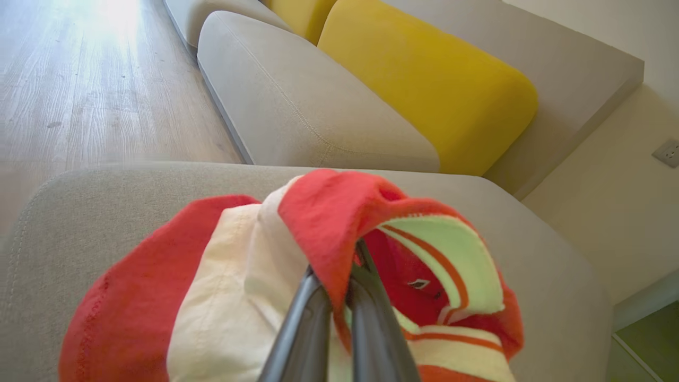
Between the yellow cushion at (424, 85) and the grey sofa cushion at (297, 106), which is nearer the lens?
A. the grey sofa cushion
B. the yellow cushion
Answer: A.
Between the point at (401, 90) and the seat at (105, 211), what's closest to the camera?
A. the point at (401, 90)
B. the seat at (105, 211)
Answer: B.
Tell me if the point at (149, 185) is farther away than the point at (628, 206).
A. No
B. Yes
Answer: A.
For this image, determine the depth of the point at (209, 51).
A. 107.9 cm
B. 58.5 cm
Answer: A.
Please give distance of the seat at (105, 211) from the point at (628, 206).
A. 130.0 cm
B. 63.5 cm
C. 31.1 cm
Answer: A.
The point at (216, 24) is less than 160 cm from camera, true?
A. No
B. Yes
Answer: B.
